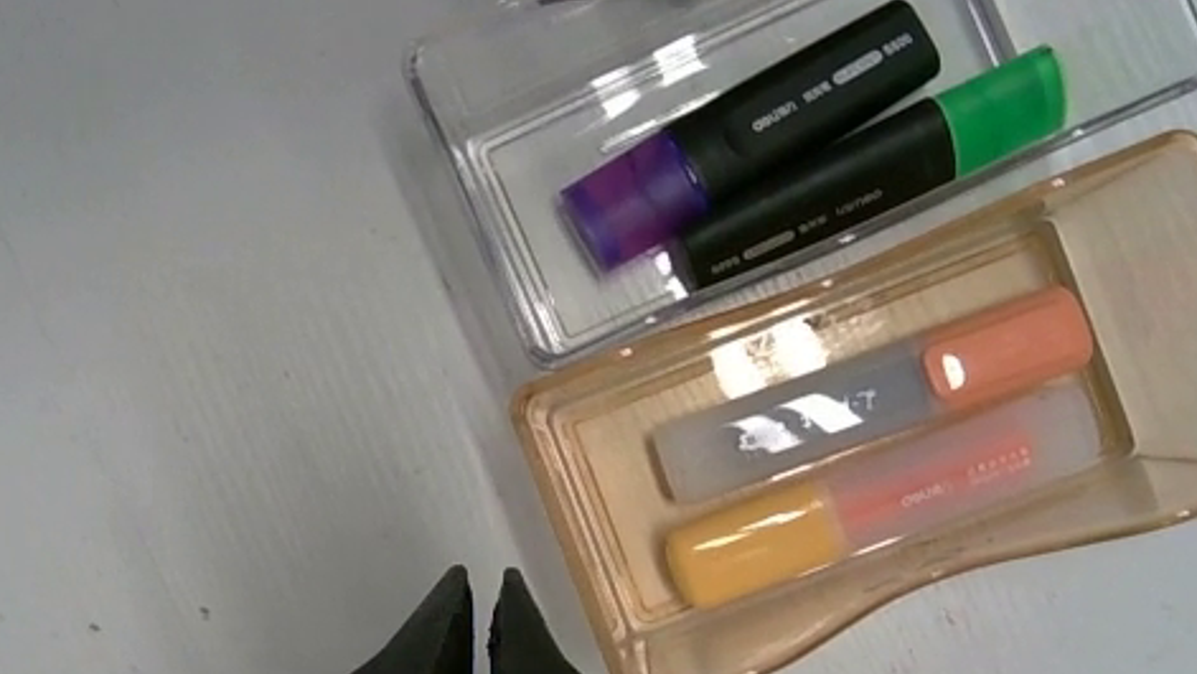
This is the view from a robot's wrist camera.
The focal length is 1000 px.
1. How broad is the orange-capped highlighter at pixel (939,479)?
2.4 cm.
